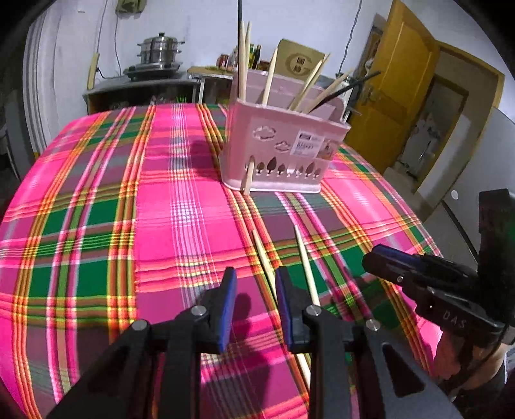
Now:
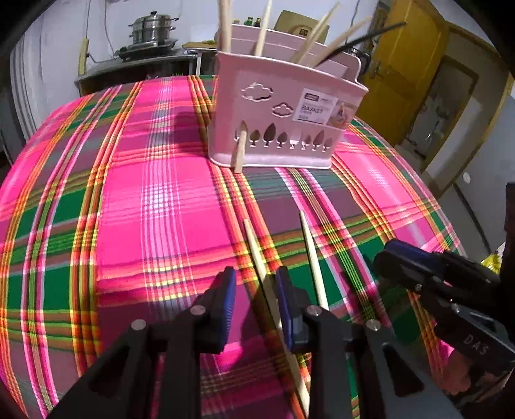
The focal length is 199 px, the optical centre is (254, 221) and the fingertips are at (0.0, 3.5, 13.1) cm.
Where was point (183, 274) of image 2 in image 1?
[208, 268]
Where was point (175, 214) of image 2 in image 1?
[200, 224]
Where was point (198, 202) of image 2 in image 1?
[217, 216]
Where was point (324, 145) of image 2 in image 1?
[314, 173]
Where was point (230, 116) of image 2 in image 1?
[242, 151]
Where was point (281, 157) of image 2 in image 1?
[280, 183]
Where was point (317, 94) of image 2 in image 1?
[309, 134]
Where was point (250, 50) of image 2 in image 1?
[259, 97]
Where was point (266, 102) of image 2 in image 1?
[270, 141]
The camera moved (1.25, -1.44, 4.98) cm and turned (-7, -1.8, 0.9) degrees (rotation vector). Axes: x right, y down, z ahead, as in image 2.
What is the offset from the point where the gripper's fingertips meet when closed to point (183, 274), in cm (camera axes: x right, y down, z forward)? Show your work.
Match in image 1: (208, 268)
Lens distortion: too large to triangulate
Estimated depth ~ 12.1 cm
Right of the camera ~ -4.7 cm
Down from the camera ~ 3.5 cm
From the fingertips = (right, down, depth) - fingertips = (-4.7, 3.5, 12.1) - (0.0, 3.5, 13.1) = (-4.7, 0.0, -1.0) cm
Would the fingertips close on that exact spot? maybe
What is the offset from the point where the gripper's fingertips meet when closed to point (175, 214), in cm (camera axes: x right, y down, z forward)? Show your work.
Match in image 1: (200, 224)
Lens distortion: too large to triangulate
Estimated depth ~ 14.5 cm
Right of the camera ~ -6.1 cm
Down from the camera ~ -0.5 cm
From the fingertips = (right, down, depth) - fingertips = (-6.1, -0.5, 14.5) - (0.0, 3.5, 13.1) = (-6.1, -4.0, 1.4) cm
Would the fingertips close on that exact spot? no
